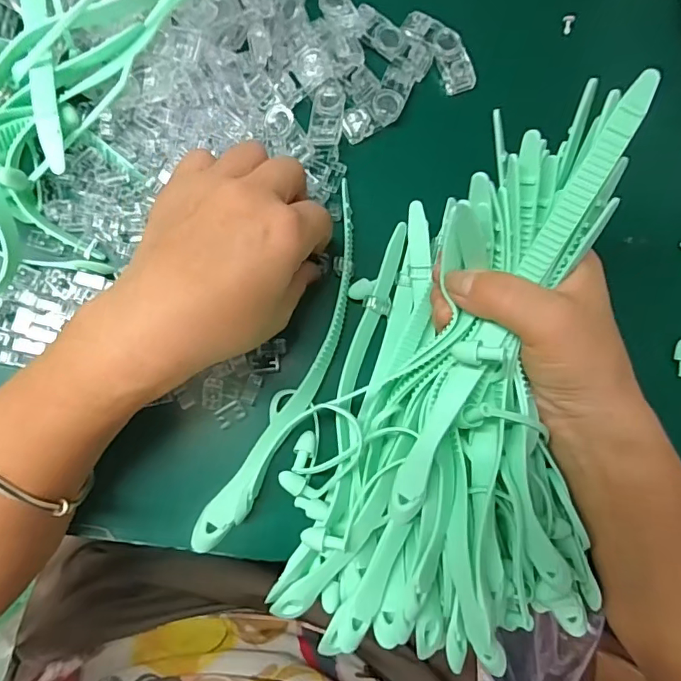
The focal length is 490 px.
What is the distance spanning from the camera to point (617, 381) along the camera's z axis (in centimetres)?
22.2

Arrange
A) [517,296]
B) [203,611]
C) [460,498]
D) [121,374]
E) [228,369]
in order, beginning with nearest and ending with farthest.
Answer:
[121,374] → [517,296] → [460,498] → [228,369] → [203,611]

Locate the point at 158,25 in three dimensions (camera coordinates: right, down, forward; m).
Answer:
(-0.099, -0.172, 0.265)

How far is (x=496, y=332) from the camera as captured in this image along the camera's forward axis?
0.758 feet

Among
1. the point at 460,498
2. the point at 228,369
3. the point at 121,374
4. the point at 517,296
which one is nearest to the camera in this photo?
the point at 121,374

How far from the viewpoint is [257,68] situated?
0.283 metres

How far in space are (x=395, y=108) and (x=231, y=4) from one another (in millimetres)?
110

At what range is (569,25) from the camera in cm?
33.2

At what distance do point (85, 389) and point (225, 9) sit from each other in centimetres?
22.9

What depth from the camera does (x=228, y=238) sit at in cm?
20.3

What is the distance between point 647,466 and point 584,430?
3.6 cm

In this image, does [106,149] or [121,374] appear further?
[106,149]

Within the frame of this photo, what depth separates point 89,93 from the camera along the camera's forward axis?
268 mm

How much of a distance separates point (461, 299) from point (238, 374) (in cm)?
12.5

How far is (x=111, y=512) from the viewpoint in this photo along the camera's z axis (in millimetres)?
260

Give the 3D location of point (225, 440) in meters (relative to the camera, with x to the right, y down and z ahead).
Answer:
(-0.065, 0.056, 0.274)

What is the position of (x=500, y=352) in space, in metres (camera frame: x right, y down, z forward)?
(0.068, 0.005, 0.208)

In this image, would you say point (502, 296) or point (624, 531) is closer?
point (502, 296)

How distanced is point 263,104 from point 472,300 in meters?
0.176

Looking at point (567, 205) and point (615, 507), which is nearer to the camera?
point (567, 205)

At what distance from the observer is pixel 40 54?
25.0cm

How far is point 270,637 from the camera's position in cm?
35.1

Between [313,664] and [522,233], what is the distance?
0.319m
